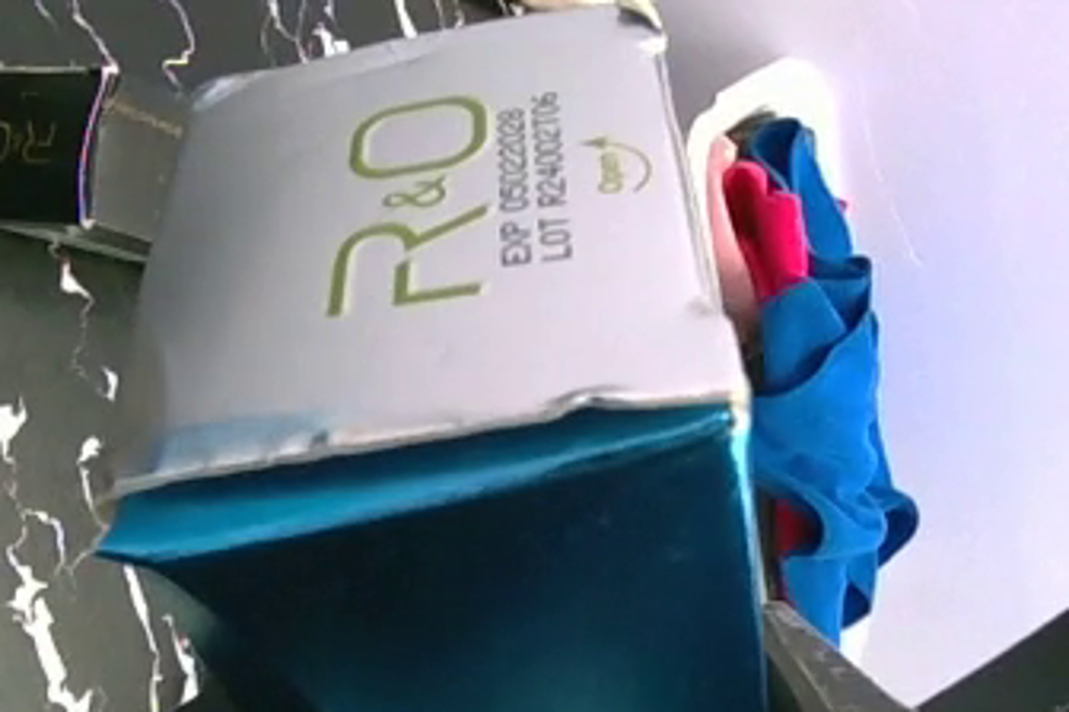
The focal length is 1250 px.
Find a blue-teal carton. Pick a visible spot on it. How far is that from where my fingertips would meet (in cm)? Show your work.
Where the fingertips would meet: at (574, 621), depth ≈ 14.9 cm
Blue-teal carton: at (434, 456), depth ≈ 7.4 cm
Forward = object depth − fingertip depth = 7.4 − 14.9 = -7.5 cm
Right of the fingertips ≈ -0.7 cm
Down from the fingertips ≈ -2.0 cm
Distance = √(forward² + right² + down²) = √((-7.5)² + (-0.7)² + (-2.0)²) = 7.8 cm
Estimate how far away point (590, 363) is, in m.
0.075
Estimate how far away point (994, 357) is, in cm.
75.2
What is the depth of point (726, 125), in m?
0.565
